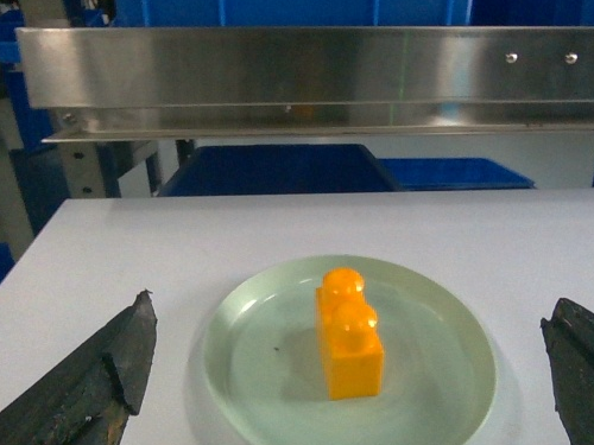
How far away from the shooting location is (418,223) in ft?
1.53

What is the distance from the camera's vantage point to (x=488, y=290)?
0.38 metres

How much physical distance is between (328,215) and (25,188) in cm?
40.0

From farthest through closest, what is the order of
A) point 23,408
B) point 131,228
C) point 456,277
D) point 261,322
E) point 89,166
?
1. point 89,166
2. point 131,228
3. point 456,277
4. point 261,322
5. point 23,408

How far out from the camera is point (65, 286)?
15.63 inches

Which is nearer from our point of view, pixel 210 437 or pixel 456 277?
pixel 210 437

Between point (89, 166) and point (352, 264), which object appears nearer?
point (352, 264)

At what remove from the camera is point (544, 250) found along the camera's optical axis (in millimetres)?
426

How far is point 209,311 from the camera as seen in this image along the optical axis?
36.2 centimetres

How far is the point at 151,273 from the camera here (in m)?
0.41

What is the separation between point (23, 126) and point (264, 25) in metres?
0.37

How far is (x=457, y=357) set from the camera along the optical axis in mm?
312

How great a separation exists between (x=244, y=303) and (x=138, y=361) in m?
0.26

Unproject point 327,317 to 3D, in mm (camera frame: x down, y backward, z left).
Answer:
(57, -285, -18)

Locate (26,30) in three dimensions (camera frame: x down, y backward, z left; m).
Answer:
(-0.165, -0.409, 0.231)

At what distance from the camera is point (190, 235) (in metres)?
0.46

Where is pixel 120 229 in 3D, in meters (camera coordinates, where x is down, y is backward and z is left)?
(0.007, -0.470, 0.172)

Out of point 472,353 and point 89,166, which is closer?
point 472,353

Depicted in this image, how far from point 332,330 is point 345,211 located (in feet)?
0.73

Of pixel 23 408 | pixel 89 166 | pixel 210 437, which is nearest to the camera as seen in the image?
pixel 23 408

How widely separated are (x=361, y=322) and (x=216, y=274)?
0.539 feet

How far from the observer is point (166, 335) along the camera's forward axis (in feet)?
1.12

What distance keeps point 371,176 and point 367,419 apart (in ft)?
1.91
